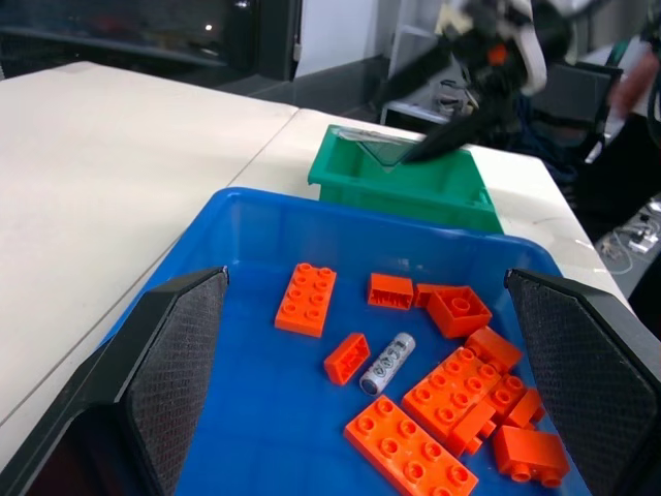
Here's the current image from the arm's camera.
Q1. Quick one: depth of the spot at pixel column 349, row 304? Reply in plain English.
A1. From the viewpoint of this photo, the spot at pixel column 349, row 304 is 29.1 centimeters away.

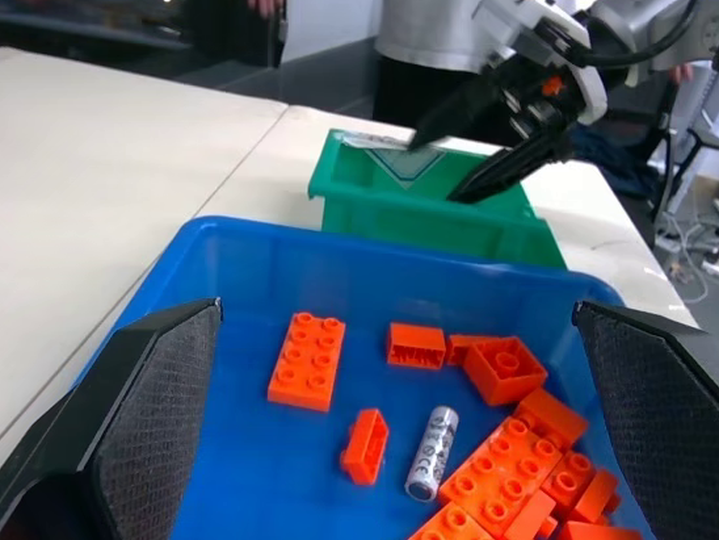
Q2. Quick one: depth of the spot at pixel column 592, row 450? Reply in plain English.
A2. From the viewpoint of this photo, the spot at pixel column 592, row 450 is 25.0 centimeters away.

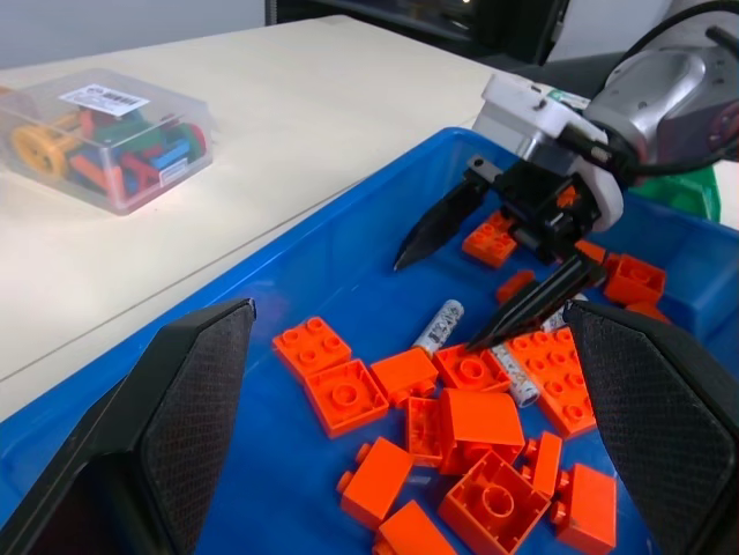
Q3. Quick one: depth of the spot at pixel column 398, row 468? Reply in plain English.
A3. From the viewpoint of this photo, the spot at pixel column 398, row 468 is 18.9 centimeters away.

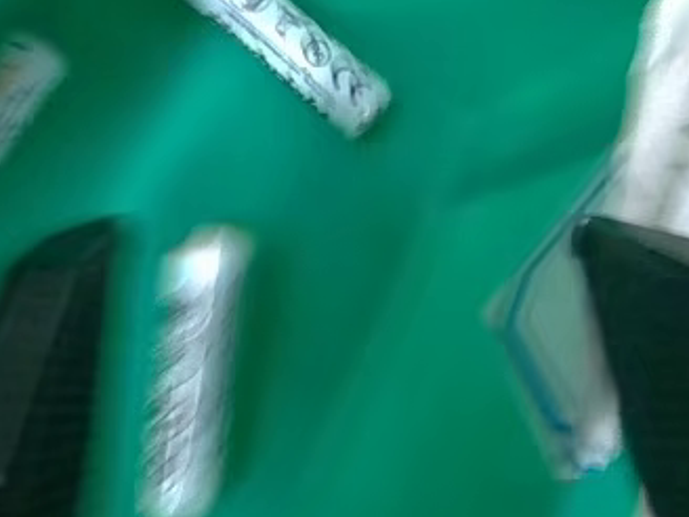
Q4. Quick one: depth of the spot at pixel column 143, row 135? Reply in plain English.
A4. From the viewpoint of this photo, the spot at pixel column 143, row 135 is 18.0 centimeters away.

